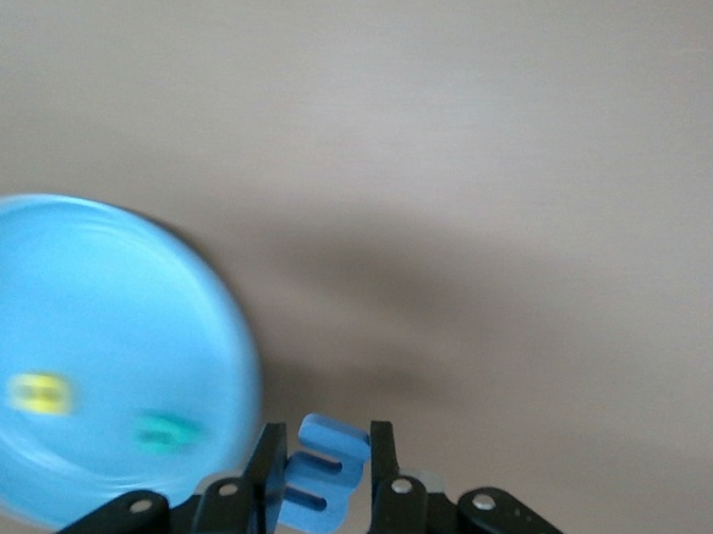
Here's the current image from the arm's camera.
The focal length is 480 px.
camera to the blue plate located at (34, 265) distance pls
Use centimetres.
The depth of the blue plate located at (34, 265) is 26.9 cm.
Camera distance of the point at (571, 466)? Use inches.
The depth of the point at (571, 466) is 10.8 in.
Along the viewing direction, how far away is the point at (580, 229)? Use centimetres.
Along the camera's viewing axis, the point at (580, 229) is 24.6 cm out.
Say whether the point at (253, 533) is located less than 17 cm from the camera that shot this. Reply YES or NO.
YES
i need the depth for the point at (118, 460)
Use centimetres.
The z-distance from the camera to the point at (118, 460) is 29.0 cm.
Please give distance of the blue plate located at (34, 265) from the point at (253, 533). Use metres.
The segment joining the blue plate located at (34, 265) and the point at (253, 533) has a length of 0.231 m.
